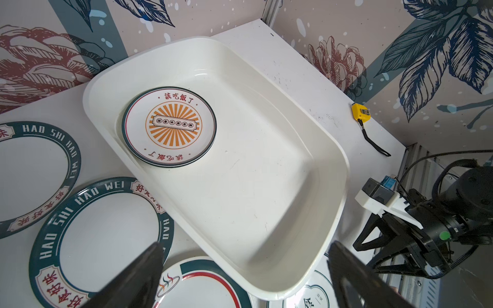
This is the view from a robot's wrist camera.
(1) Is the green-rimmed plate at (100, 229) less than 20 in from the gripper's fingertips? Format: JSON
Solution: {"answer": true}
